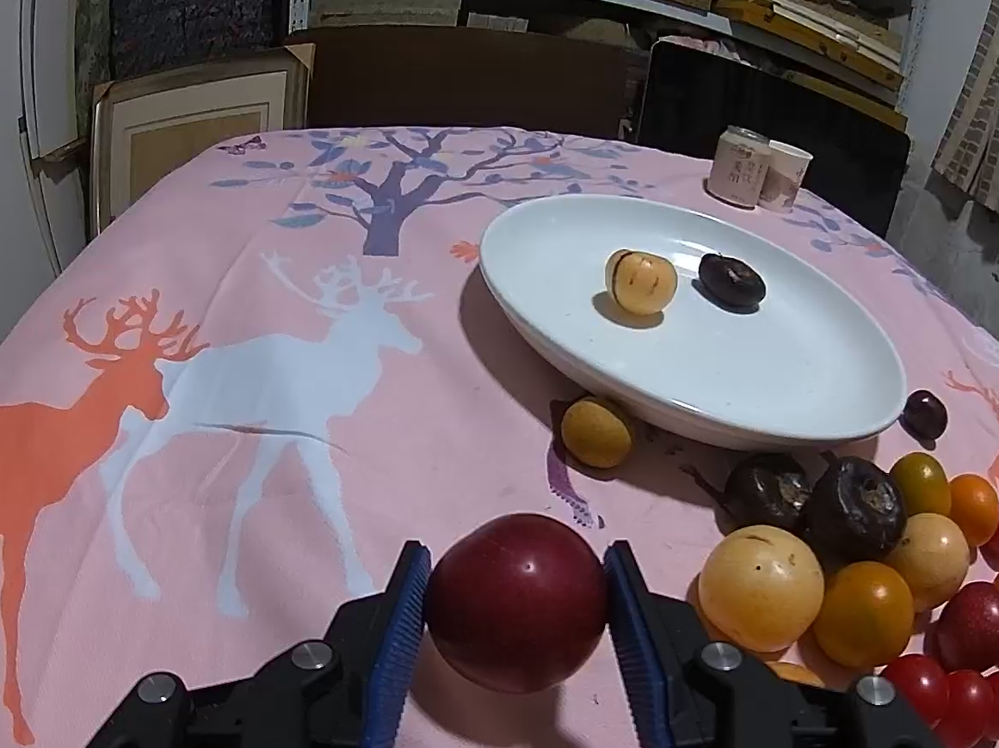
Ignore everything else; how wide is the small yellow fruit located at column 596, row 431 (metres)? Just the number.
0.030
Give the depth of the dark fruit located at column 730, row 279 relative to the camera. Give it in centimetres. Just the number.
30.5
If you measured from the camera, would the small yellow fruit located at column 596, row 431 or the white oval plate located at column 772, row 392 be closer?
small yellow fruit
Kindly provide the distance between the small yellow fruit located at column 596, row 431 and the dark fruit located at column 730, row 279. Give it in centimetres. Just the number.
17.8
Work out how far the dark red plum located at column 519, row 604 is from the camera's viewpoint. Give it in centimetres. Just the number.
9.8
